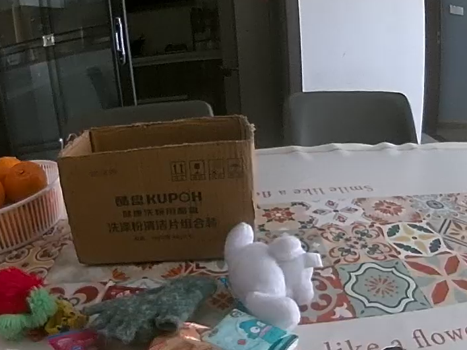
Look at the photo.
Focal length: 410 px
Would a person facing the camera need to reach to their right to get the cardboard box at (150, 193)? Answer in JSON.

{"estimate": "yes"}

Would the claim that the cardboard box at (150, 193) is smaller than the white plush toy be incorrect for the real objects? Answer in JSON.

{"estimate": "yes"}

